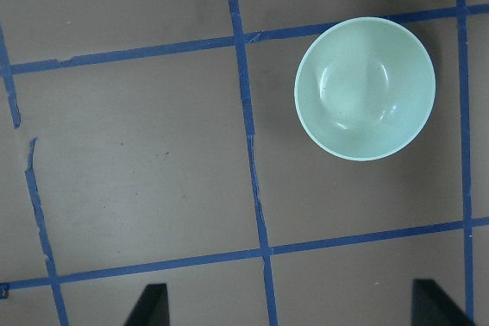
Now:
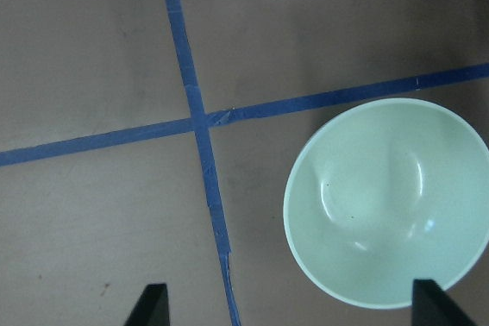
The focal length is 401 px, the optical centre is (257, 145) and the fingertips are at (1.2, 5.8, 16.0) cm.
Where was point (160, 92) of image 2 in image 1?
[214, 17]
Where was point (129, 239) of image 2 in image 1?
[185, 120]
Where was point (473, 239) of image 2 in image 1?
[419, 118]
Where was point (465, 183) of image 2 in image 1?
[415, 83]
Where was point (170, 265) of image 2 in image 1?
[212, 141]
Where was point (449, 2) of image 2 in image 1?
out of view
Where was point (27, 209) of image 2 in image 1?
[115, 94]
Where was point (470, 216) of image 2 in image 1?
[418, 105]
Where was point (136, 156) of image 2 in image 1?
[195, 61]
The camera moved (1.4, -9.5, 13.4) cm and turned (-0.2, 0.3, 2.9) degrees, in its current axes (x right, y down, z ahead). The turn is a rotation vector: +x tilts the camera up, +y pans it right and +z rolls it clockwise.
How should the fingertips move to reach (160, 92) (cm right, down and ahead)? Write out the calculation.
Match in image 1: (214, 17)
Lens distortion: small
Corrected for the turn = (214, 17) rotated by (0.2, -0.3, -2.9) degrees = (205, 18)
Parallax in y = 18 - 92 = -74 px
Pixels from centre = 18 - 145 = -127 px
Depth = (focal length * move down - pixels from centre * move ahead) / parallax = (401 * (-9.5) - (-127) * 13.4) / (-74) = (-3809.5 - (-1701.8)) / (-74) = -2107.7 / (-74) = 28.5 cm
Right of the camera = (x - centre x) * depth / focal length = (160 - 257) * 28.5 / 401 = -6.9 cm
Down from the camera = (y - centre y) * depth / focal length = (92 - 145) * 28.5 / 401 = -3.8 cm
Offset = (right, down, depth) - fingertips = (-6.9, -3.8, 28.5) - (1.2, 5.8, 16.0) = (-8.1, -9.6, 12.5) cm
If I closed now, would that point be between the fingertips? no
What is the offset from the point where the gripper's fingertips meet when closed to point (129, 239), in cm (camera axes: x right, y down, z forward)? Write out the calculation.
Match in image 1: (185, 120)
Lens distortion: small
Corrected for the turn = (185, 120) rotated by (0.2, -0.3, -2.9) degrees = (182, 122)
Parallax in y = 122 - 239 = -117 px
Pixels from centre = 122 - 145 = -23 px
Depth = (focal length * move down - pixels from centre * move ahead) / parallax = (401 * (-9.5) - (-23) * 13.4) / (-117) = (-3809.5 - (-308.2)) / (-117) = -3501.3 / (-117) = 29.9 cm
Right of the camera = (x - centre x) * depth / focal length = (129 - 257) * 29.9 / 401 = -9.5 cm
Down from the camera = (y - centre y) * depth / focal length = (239 - 145) * 29.9 / 401 = 7.0 cm
Offset = (right, down, depth) - fingertips = (-9.5, 7.0, 29.9) - (1.2, 5.8, 16.0) = (-10.7, 1.2, 13.9) cm
If I closed now, would that point be between the fingertips? no
